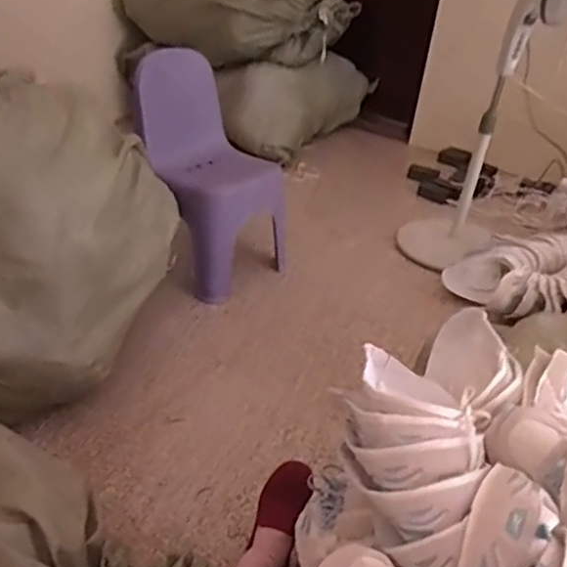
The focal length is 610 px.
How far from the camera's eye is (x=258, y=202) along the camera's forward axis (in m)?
1.748

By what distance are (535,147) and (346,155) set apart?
0.698 metres

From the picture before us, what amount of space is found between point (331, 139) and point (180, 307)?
1.301 meters

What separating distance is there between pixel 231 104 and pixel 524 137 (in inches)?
43.13

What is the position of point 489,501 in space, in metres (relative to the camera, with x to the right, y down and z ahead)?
(0.220, 0.234, 0.638)

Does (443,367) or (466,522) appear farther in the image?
(443,367)

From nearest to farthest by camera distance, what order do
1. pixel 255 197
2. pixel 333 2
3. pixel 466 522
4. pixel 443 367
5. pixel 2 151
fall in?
pixel 466 522 < pixel 443 367 < pixel 2 151 < pixel 255 197 < pixel 333 2

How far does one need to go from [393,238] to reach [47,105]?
1.213m

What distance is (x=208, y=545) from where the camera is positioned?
1.080 metres

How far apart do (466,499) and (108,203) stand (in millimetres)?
858

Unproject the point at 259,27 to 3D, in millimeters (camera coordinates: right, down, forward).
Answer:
(-83, -820, 2134)

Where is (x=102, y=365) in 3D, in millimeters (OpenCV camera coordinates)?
(-397, 179, 1308)

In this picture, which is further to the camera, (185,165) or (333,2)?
(333,2)

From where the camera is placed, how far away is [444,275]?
5.929 feet

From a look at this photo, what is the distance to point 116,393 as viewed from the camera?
4.500ft

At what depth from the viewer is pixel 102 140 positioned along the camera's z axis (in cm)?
119.2

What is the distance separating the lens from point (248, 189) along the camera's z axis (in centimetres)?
172.6

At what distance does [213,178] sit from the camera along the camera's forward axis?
1668 millimetres

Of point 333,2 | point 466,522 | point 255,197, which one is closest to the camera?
point 466,522

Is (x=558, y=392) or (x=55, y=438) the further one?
(x=55, y=438)

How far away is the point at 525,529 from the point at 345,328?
105.7cm

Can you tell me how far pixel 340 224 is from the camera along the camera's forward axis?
83.28 inches

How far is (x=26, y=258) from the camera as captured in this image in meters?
1.180
